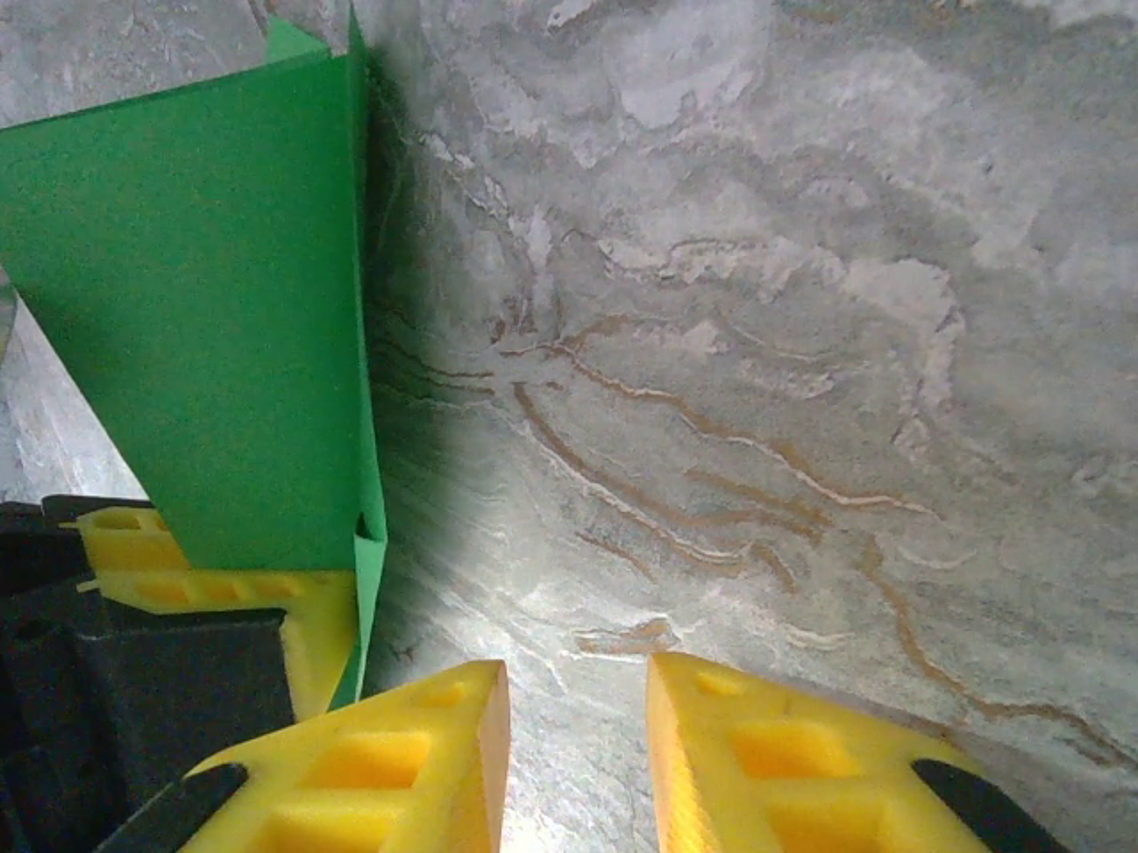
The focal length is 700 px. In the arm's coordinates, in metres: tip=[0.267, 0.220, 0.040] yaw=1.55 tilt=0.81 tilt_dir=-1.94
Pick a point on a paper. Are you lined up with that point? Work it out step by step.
Paper: pixel (180, 226)
Going straight down, the gripper lands at: (693, 622)
Offset right in the picture ≈ -0.076 m
Offset up in the picture ≈ 0.065 m
Picture right, in the arm's axes = (cos(yaw), sin(yaw)) = (cos(1.55), sin(1.55)) = (0.021, 1.000)
Picture up, in the arm's axes = (-sin(yaw), cos(yaw)) = (-1.000, 0.021)
Move = offset right × picture right + offset up × picture up = -0.076 × (0.021, 1.000) + 0.065 × (-1.000, 0.021) = (-0.067, -0.075) m
Goal = tip + move = (0.267, 0.220) + (-0.067, -0.075) = (0.200, 0.145) m
Distance to move = √((-0.067)² + (-0.075)²) = 0.101 m
Lined up (within 0.02 m)? 0.101 ≥ 0.02, so no
